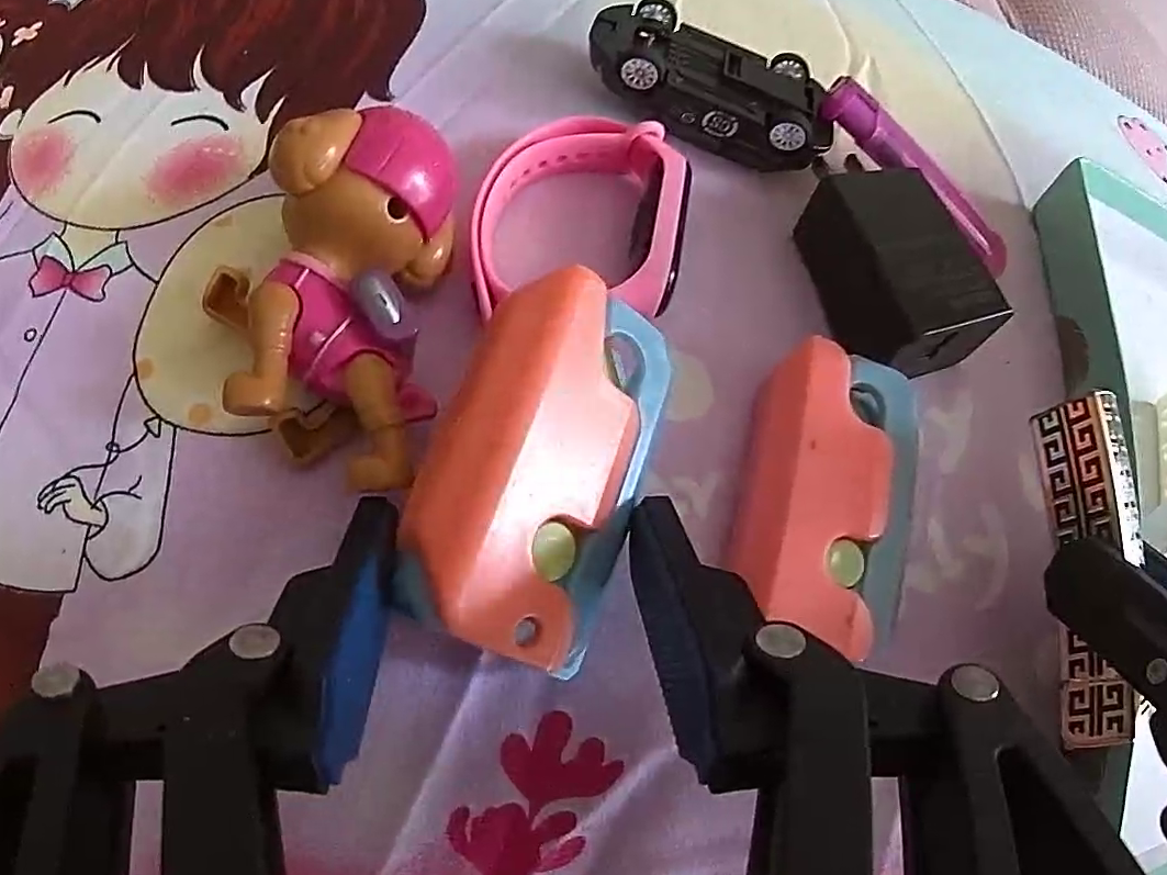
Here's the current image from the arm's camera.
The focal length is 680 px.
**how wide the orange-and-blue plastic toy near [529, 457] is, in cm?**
About 3.8 cm.

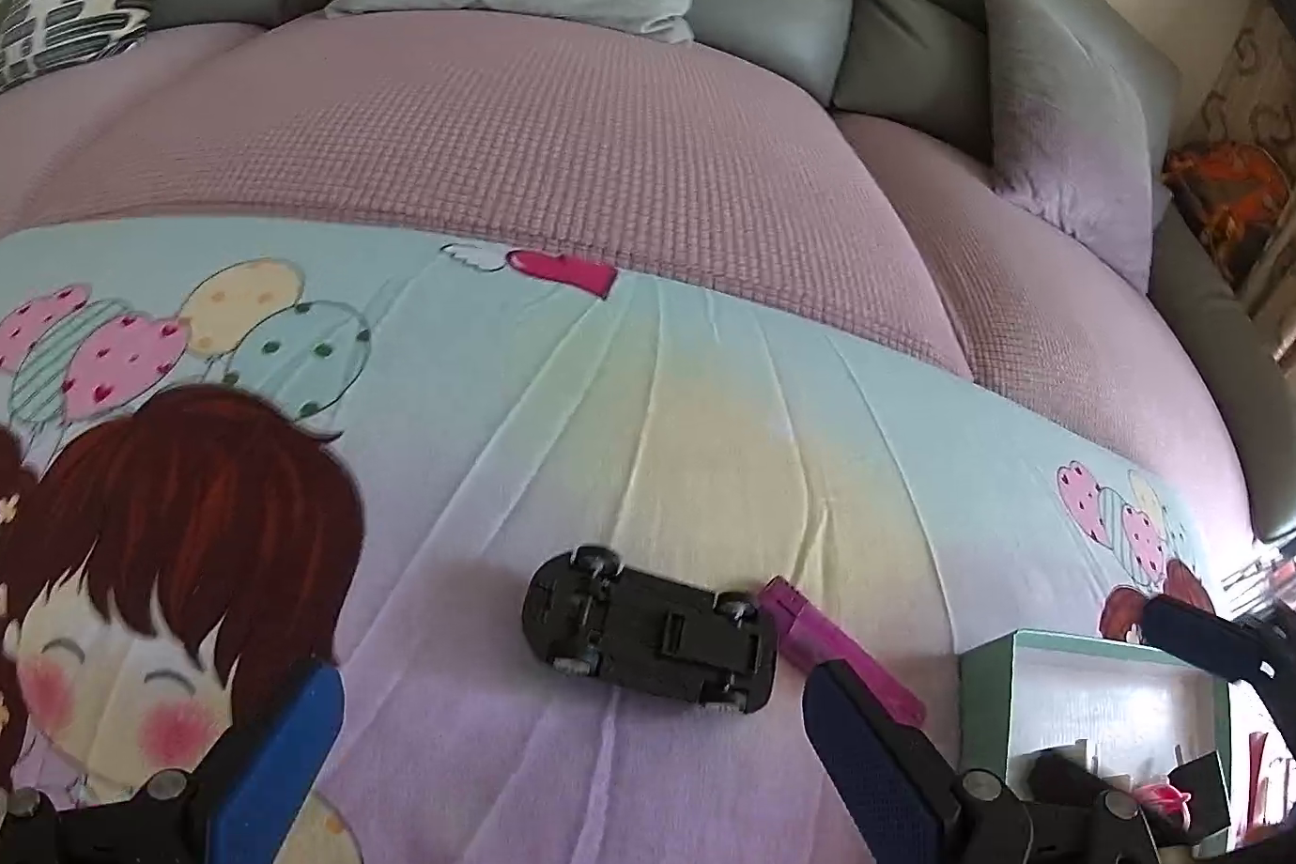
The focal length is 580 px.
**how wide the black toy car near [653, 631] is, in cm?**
About 3.3 cm.

